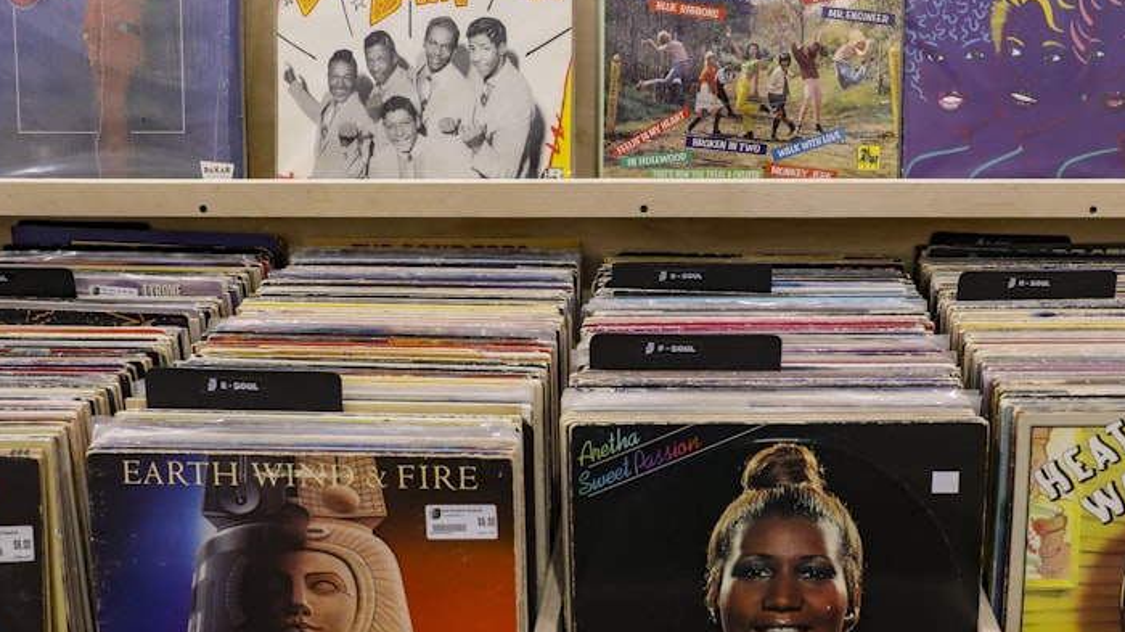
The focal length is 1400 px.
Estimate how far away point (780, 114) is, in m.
1.397
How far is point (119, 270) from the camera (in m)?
1.370
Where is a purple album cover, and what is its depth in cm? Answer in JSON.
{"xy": [1050, 32], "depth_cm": 140.1}
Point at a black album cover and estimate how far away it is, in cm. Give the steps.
Location: (765, 594)
Endpoints: (569, 578), (977, 571)
Apparent size = sqrt((977 - 569)**2 + (578 - 571)**2) = 408 px
True size ~ 32.0 cm
Depth = focal length * true size / apparent size = 1400 * 32.0 / 408 = 109.8 cm
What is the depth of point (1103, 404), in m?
1.112
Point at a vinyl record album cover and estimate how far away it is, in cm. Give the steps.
Location: (306, 590)
Endpoints: (97, 581), (518, 607)
Apparent size = sqrt((518 - 97)**2 + (607 - 581)**2) = 422 px
True size ~ 32.6 cm
Depth = focal length * true size / apparent size = 1400 * 32.6 / 422 = 108.2 cm
